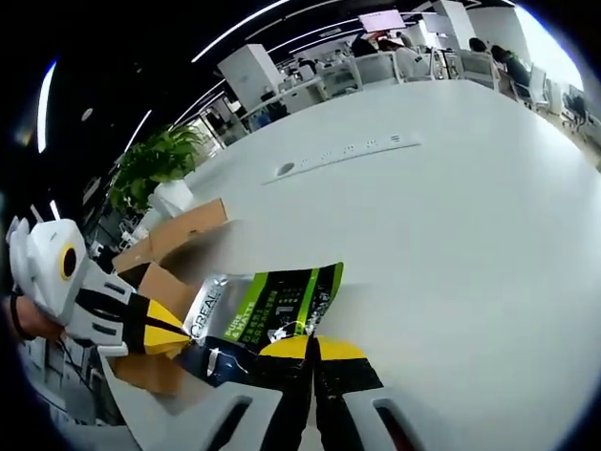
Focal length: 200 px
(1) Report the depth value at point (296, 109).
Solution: 2.665 m
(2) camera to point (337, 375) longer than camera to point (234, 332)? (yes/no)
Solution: no
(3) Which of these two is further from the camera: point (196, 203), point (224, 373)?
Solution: point (196, 203)
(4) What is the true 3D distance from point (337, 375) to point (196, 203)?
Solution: 0.622 m
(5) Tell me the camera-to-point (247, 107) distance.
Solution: 4.544 m
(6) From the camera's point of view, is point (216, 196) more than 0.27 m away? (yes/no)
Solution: yes
